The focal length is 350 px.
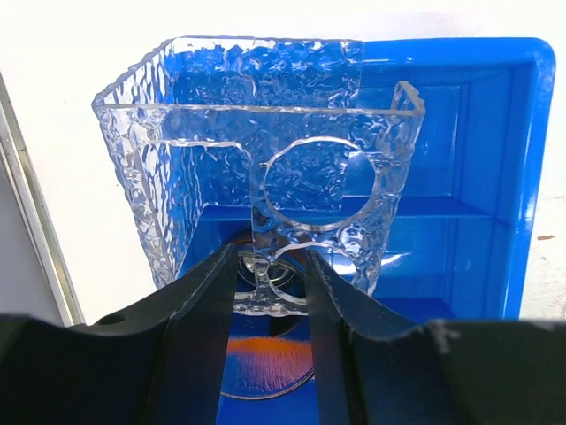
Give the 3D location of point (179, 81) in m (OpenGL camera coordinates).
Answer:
(-0.050, 0.067, -0.171)

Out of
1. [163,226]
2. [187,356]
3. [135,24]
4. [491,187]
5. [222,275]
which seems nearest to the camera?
[187,356]

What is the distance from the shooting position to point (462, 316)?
0.789 ft

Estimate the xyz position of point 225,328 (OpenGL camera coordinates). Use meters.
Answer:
(-0.020, -0.040, -0.122)

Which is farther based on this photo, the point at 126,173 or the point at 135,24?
the point at 135,24

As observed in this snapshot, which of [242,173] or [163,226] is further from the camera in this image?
[242,173]

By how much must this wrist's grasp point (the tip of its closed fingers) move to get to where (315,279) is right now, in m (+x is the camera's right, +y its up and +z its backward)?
(0.016, -0.003, 0.040)

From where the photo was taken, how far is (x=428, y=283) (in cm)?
27.4

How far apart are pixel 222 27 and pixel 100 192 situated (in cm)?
16.0

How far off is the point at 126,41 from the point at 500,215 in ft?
0.897

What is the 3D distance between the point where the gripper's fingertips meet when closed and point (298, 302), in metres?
0.026

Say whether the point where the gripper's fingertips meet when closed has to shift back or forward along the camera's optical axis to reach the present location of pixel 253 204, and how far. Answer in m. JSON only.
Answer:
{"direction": "back", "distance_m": 0.028}

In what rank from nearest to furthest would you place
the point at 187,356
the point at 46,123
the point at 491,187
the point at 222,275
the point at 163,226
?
the point at 187,356, the point at 222,275, the point at 163,226, the point at 491,187, the point at 46,123

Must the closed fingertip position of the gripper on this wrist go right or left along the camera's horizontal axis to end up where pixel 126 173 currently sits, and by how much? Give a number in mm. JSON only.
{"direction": "left", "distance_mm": 48}

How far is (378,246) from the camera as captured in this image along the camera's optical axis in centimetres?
13.1

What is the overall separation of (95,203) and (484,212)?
285 mm

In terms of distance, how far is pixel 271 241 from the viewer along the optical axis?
13.2cm

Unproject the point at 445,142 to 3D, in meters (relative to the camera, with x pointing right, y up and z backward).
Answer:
(0.116, 0.052, -0.243)

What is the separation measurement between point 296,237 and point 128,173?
0.207 ft

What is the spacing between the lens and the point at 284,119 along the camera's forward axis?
10.0cm

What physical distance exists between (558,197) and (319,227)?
23.5cm

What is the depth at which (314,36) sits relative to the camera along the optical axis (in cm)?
24.2

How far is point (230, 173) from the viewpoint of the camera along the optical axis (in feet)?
0.685

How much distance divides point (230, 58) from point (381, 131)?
99 millimetres

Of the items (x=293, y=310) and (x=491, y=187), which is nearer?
(x=293, y=310)

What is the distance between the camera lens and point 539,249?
26.9 centimetres

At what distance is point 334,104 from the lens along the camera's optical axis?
7.08 inches
